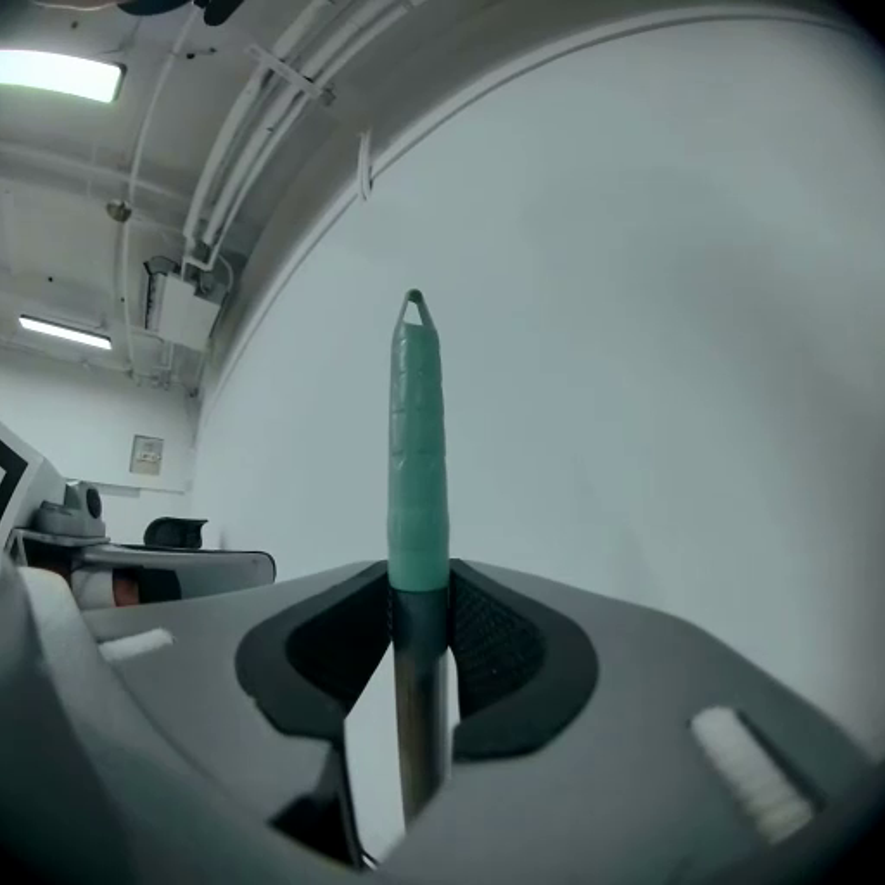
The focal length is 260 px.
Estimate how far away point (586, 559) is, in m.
0.155
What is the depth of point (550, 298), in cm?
19.5
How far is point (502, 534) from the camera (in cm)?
20.1
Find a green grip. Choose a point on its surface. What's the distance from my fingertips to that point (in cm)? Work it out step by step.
Where the fingertips would meet: pixel (409, 558), depth ≈ 10.7 cm
Green grip: pixel (419, 474), depth ≈ 9.1 cm
Forward = object depth - fingertip depth = 9.1 - 10.7 = -1.6 cm
Right of the fingertips ≈ 0.5 cm
Down from the fingertips ≈ -3.9 cm
Total distance = √(forward² + right² + down²) = √((-1.6)² + 0.5² + (-3.9)²) = 4.2 cm
